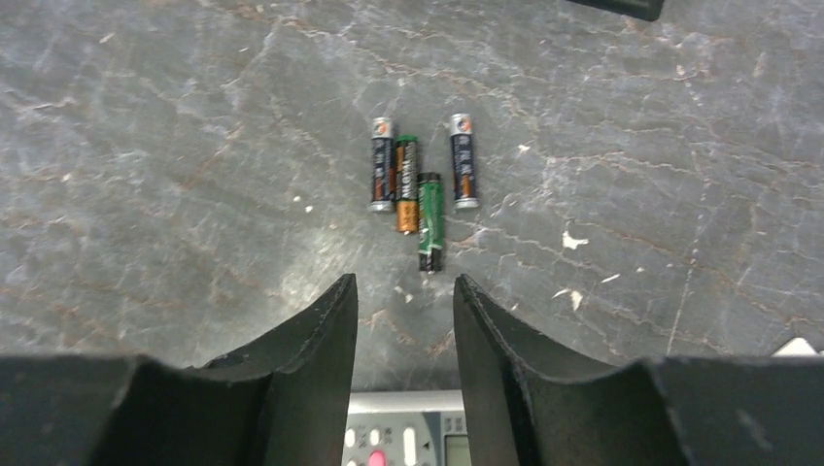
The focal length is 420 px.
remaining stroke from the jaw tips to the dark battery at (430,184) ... 5 cm.
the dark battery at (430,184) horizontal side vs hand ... Right.
